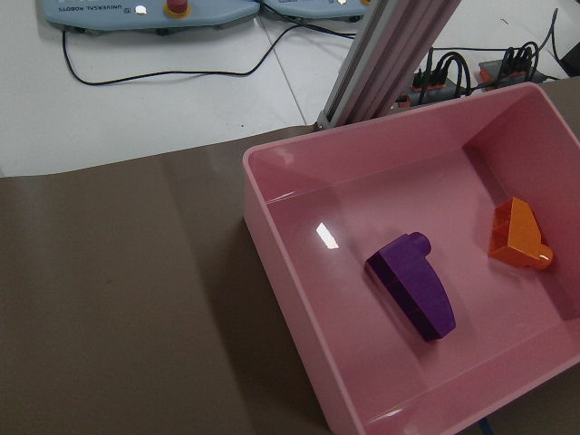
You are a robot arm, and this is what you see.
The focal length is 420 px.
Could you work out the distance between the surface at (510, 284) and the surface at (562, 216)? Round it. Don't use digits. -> nine centimetres
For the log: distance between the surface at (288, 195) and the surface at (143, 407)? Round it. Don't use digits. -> twenty-three centimetres
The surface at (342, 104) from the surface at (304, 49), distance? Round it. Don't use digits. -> thirty centimetres
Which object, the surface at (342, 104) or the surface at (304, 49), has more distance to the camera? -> the surface at (304, 49)
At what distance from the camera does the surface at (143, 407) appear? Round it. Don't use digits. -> thirty-three centimetres
